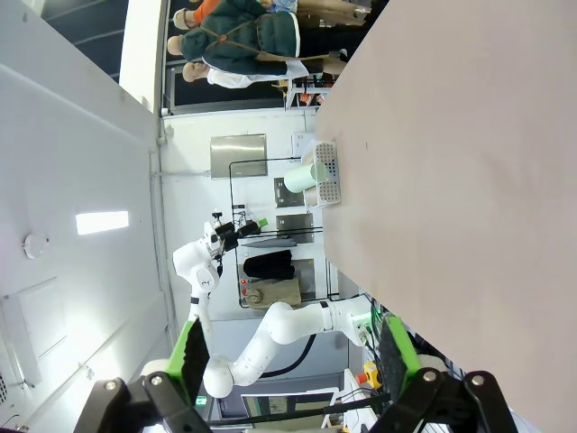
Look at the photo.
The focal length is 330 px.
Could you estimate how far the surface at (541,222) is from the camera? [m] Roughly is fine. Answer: 0.24
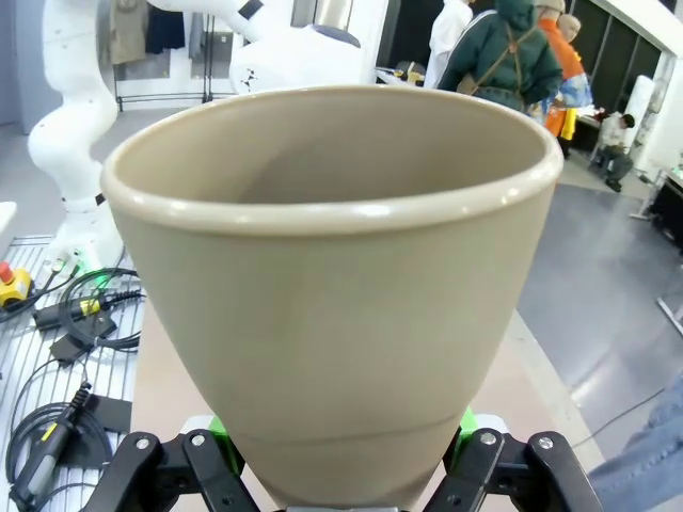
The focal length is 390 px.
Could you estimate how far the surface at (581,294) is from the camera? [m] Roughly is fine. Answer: 2.21
